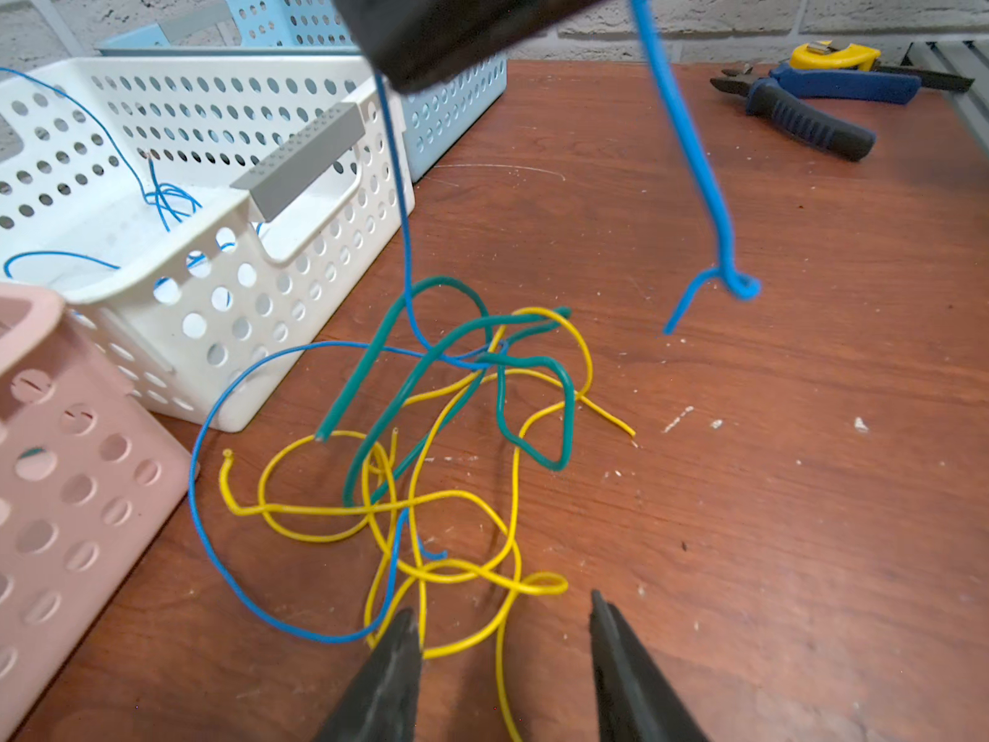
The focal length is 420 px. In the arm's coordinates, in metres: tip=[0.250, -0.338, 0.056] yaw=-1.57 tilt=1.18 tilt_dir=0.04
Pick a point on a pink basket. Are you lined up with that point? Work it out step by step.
Pink basket: at (55, 470)
Spot straight below the gripper: (526, 655)
Offset right in the picture ≈ -0.133 m
Offset up in the picture ≈ 0.038 m
Picture right, in the arm's axes = (cos(yaw), sin(yaw)) = (cos(-1.57), sin(-1.57)) = (0.001, -1.000)
Picture up, in the arm's axes = (-sin(yaw), cos(yaw)) = (1.000, 0.001)
Move = offset right × picture right + offset up × picture up = -0.133 × (0.001, -1.000) + 0.038 × (1.000, 0.001) = (0.038, 0.133) m
Target = tip + move = (0.250, -0.338) + (0.038, 0.133) = (0.288, -0.205) m
Distance to move = √(0.038² + 0.133²) = 0.138 m
Lined up (within 0.02 m)? 0.138 ≥ 0.02, so no
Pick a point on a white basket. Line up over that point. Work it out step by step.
White basket: at (182, 331)
Spot straight below the gripper: (526, 655)
Offset right in the picture ≈ -0.117 m
Offset up in the picture ≈ 0.088 m
Picture right, in the arm's axes = (cos(yaw), sin(yaw)) = (cos(-1.57), sin(-1.57)) = (0.001, -1.000)
Picture up, in the arm's axes = (-sin(yaw), cos(yaw)) = (1.000, 0.001)
Move = offset right × picture right + offset up × picture up = -0.117 × (0.001, -1.000) + 0.088 × (1.000, 0.001) = (0.088, 0.117) m
Target = tip + move = (0.250, -0.338) + (0.088, 0.117) = (0.338, -0.221) m
Distance to move = √(0.088² + 0.117²) = 0.146 m
Lined up already (within 0.02 m)? 0.146 ≥ 0.02, so no
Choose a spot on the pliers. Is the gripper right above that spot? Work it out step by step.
Pliers: at (772, 94)
Spot straight below the gripper: (526, 655)
Offset right in the picture ≈ 0.203 m
Offset up in the picture ≈ 0.342 m
Picture right, in the arm's axes = (cos(yaw), sin(yaw)) = (cos(-1.57), sin(-1.57)) = (0.001, -1.000)
Picture up, in the arm's axes = (-sin(yaw), cos(yaw)) = (1.000, 0.001)
Move = offset right × picture right + offset up × picture up = 0.203 × (0.001, -1.000) + 0.342 × (1.000, 0.001) = (0.342, -0.203) m
Target = tip + move = (0.250, -0.338) + (0.342, -0.203) = (0.592, -0.541) m
Distance to move = √(0.342² + (-0.203)²) = 0.398 m
Lined up (within 0.02 m)? 0.398 ≥ 0.02, so no
